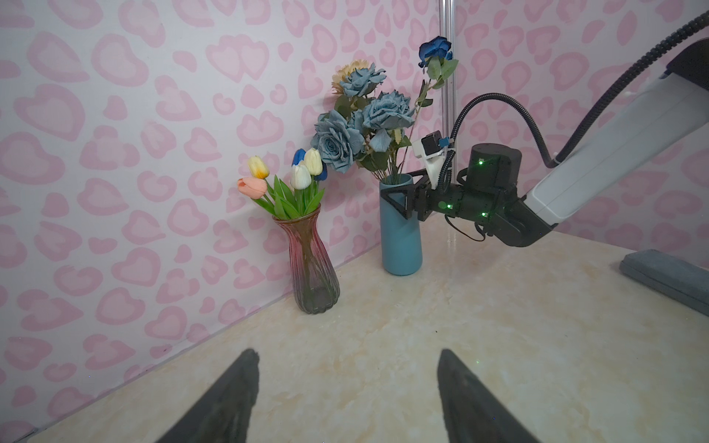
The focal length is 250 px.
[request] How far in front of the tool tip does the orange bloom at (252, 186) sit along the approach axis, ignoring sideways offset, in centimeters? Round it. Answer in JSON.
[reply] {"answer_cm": 33}
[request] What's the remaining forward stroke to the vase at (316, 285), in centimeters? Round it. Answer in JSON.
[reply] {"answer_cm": 36}
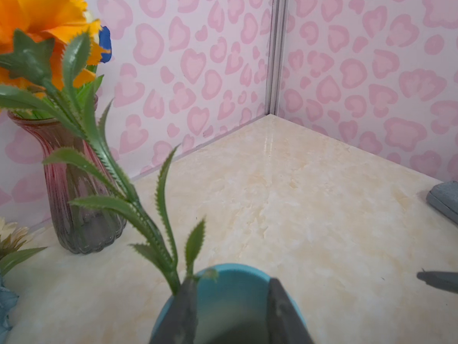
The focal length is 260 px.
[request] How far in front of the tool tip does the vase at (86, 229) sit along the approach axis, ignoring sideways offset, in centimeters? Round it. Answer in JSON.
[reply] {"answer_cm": 24}
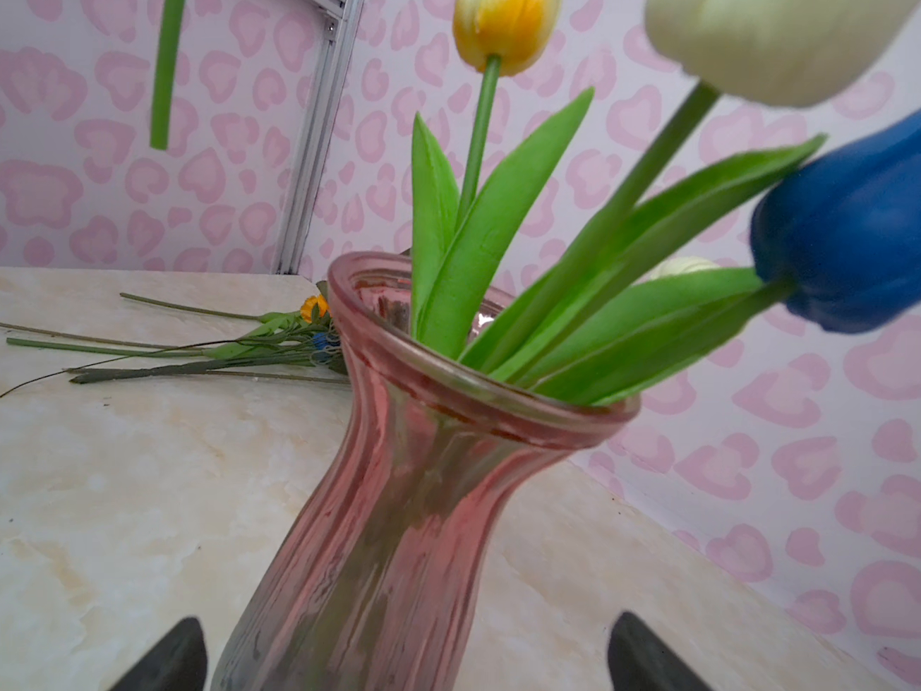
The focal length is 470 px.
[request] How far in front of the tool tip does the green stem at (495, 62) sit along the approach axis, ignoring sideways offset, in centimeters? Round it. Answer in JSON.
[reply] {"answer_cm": 12}
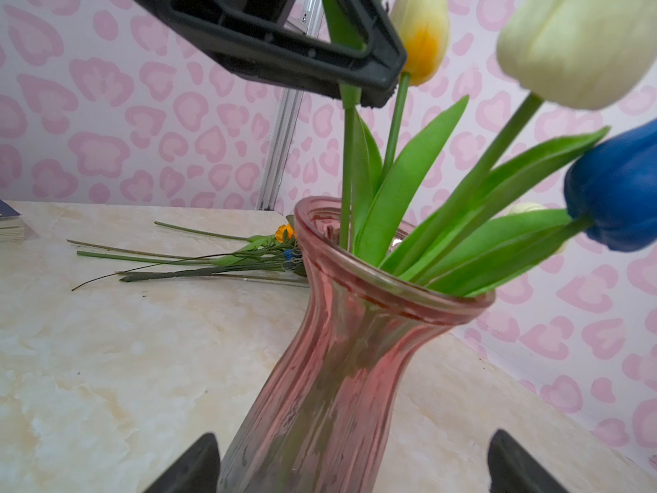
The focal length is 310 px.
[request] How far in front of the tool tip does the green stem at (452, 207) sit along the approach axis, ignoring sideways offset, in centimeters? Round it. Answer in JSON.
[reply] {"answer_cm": 5}
